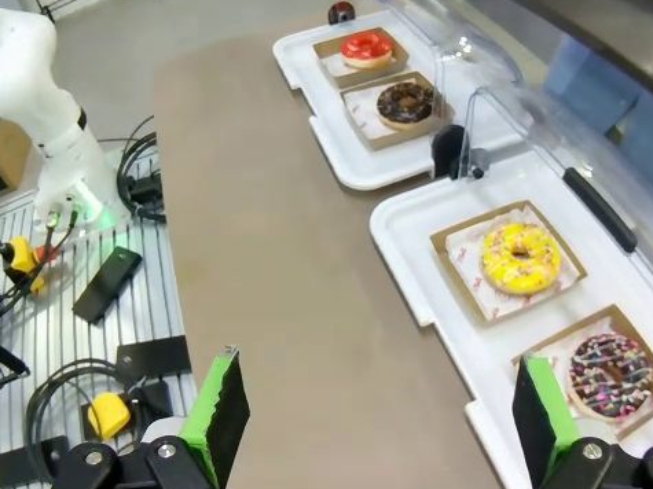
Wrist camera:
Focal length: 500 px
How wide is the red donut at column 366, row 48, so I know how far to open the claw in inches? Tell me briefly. Approximately 3.6 inches.
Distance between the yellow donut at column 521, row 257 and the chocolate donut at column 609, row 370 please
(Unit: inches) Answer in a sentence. I get 6.5 inches.
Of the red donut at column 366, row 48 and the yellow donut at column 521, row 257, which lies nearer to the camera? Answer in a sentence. The yellow donut sits closer.
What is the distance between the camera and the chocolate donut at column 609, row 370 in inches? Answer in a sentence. That's 17.4 inches.
